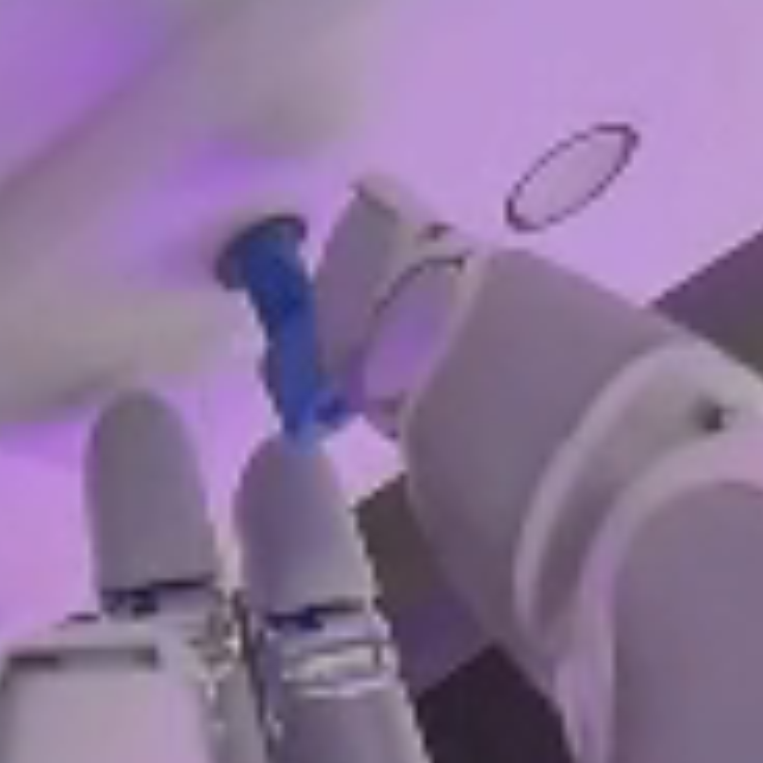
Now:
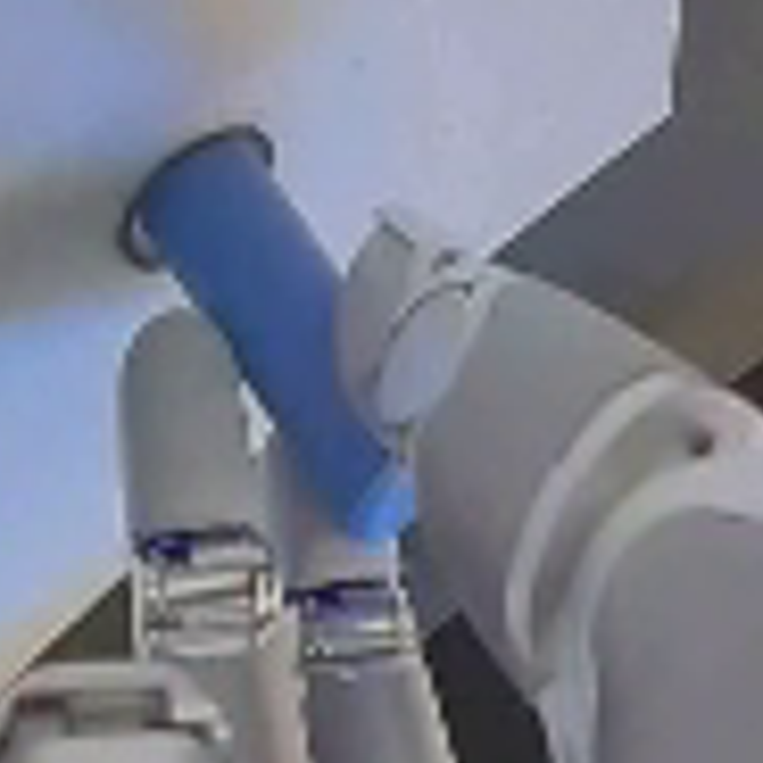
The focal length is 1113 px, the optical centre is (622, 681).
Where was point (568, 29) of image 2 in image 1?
out of view
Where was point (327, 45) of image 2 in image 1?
[682, 58]
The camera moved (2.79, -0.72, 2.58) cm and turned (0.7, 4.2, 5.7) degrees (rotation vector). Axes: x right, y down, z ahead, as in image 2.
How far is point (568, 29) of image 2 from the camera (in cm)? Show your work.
Same point in image 1: out of view, so can't triangulate
Depth by eye ≈ 17.3 cm
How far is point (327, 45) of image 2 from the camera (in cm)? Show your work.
Same point in image 1: (682, 58)
Lens distortion: too large to triangulate
Depth by eye ≈ 13.1 cm
